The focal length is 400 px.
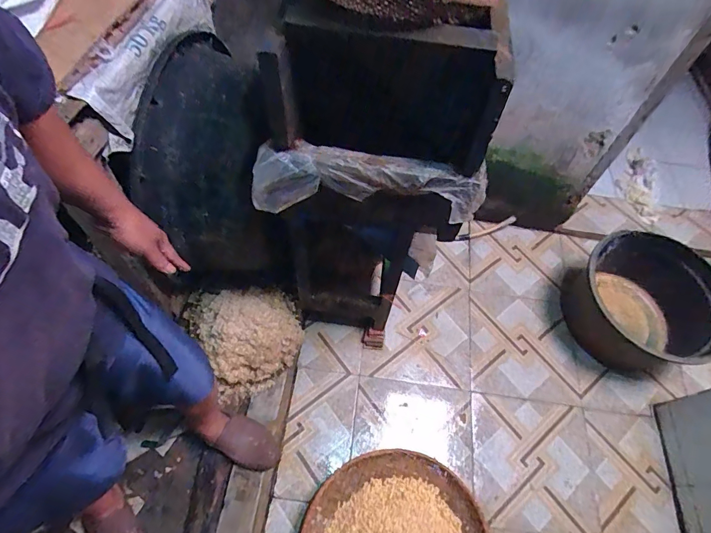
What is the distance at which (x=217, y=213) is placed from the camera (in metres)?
0.97

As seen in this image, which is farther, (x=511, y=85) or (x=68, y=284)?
(x=511, y=85)

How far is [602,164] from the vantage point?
144.7 cm

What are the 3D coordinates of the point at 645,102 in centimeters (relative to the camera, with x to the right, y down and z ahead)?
(88.8, -50.2, 122.3)

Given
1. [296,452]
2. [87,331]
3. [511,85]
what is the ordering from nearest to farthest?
[87,331], [511,85], [296,452]

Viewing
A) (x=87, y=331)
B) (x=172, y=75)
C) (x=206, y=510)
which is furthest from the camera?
(x=206, y=510)

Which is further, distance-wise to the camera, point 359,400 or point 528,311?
point 528,311

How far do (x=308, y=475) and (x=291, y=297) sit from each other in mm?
560

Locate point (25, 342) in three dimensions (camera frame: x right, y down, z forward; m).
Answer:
(-0.257, 0.059, 0.311)

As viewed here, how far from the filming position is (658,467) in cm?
138.5

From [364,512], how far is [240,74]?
1271 millimetres

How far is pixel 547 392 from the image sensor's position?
1.45 meters

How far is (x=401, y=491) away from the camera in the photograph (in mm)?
1235

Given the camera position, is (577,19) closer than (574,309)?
Yes

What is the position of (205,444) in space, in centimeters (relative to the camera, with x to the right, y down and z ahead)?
(-43.1, 51.3, 115.1)

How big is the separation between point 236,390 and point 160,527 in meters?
0.39

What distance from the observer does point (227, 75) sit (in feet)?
3.22

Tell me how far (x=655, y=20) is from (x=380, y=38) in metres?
0.92

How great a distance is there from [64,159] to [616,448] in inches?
68.48

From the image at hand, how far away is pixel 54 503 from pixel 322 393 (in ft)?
2.67

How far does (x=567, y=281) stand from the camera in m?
1.62

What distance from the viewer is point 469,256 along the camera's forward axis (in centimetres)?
168.4

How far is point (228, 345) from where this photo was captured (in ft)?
3.96
